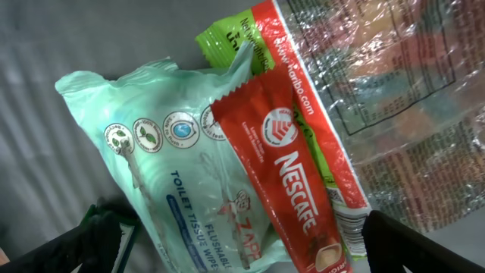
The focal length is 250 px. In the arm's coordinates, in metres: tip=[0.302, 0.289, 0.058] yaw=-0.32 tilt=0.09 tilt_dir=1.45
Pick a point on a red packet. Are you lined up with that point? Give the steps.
Red packet: at (253, 113)
Going straight down, the gripper lands at: (241, 209)
Error right in the picture ~ 0.004 m
Error up in the picture ~ 0.042 m
Picture right, in the arm's axes = (cos(yaw), sin(yaw)) = (cos(-0.32), sin(-0.32)) = (0.949, -0.315)
Picture up, in the arm's axes = (-sin(yaw), cos(yaw)) = (0.315, 0.949)
Move = error right * picture right + error up * picture up = 0.004 * (0.949, -0.315) + 0.042 * (0.315, 0.949) = (0.017, 0.039) m
Target = tip + move = (0.302, 0.289) + (0.017, 0.039) = (0.319, 0.328) m
Length of the move = sqrt(0.017**2 + 0.039**2) = 0.043 m
Lined up (within 0.02 m)? 0.043 >= 0.02, so no
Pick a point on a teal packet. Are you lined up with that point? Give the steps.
Teal packet: at (142, 114)
Going straight down, the gripper lands at: (241, 209)
Error right in the picture ~ -0.038 m
Error up in the picture ~ 0.040 m
Picture right, in the arm's axes = (cos(yaw), sin(yaw)) = (cos(-0.32), sin(-0.32)) = (0.949, -0.315)
Picture up, in the arm's axes = (-sin(yaw), cos(yaw)) = (0.315, 0.949)
Move = error right * picture right + error up * picture up = -0.038 * (0.949, -0.315) + 0.040 * (0.315, 0.949) = (-0.023, 0.050) m
Target = tip + move = (0.302, 0.289) + (-0.023, 0.050) = (0.279, 0.339) m
Length of the move = sqrt((-0.023)**2 + 0.050**2) = 0.055 m
Lined up (within 0.02 m)? 0.055 >= 0.02, so no
